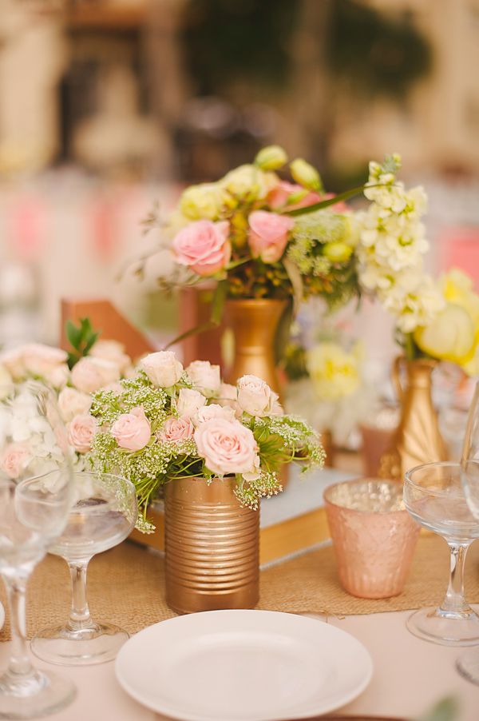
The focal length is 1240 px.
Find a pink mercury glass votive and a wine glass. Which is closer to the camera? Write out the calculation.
Pink mercury glass votive: at (370, 536), depth ≈ 100.0 cm
Wine glass: at (77, 549), depth ≈ 89.8 cm
Comparison: 89.8 < 100.0
Answer: wine glass
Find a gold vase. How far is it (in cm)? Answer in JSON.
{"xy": [209, 547], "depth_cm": 95.7}
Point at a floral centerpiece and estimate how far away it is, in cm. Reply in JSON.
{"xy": [195, 431], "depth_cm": 92.7}
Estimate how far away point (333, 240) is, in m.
1.142
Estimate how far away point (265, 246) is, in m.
1.117
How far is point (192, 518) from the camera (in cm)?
95.6
